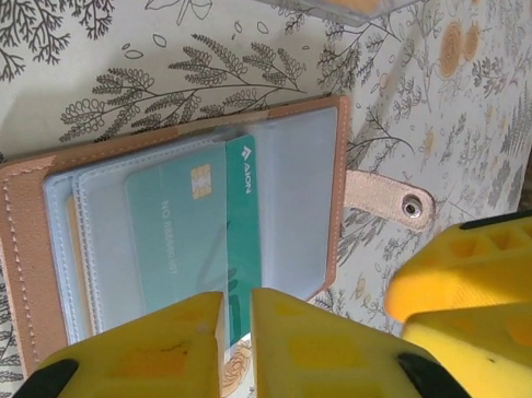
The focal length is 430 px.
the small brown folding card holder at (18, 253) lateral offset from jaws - 58 mm left
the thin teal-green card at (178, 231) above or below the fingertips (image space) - above
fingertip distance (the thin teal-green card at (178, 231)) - 51 mm
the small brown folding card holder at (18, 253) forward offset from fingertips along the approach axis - 19 mm
